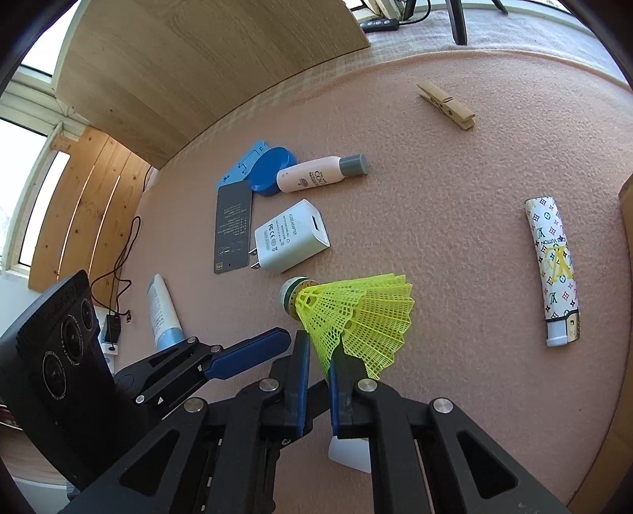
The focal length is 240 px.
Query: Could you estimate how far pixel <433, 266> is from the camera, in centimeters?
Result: 12.1 centimeters
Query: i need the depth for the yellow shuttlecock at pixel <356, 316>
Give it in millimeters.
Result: 118 millimeters
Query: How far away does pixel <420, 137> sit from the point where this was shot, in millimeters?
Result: 138 millimeters
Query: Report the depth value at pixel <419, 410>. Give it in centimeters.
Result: 6.9 centimeters
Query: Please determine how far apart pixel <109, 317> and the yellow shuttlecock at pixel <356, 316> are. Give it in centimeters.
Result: 51.7 centimeters
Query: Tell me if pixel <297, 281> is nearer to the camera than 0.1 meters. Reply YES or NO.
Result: NO
